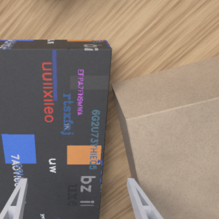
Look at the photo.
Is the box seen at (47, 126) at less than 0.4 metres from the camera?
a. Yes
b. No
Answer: a
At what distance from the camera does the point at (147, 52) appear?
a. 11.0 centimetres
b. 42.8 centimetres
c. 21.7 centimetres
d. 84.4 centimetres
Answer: c
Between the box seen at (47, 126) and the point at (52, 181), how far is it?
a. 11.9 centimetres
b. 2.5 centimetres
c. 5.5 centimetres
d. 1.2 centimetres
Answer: c
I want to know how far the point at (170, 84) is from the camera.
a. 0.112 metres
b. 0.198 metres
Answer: b
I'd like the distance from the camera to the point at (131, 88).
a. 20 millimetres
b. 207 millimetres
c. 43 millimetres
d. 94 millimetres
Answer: b
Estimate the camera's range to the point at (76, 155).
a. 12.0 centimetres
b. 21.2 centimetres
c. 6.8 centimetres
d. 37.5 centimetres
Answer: b
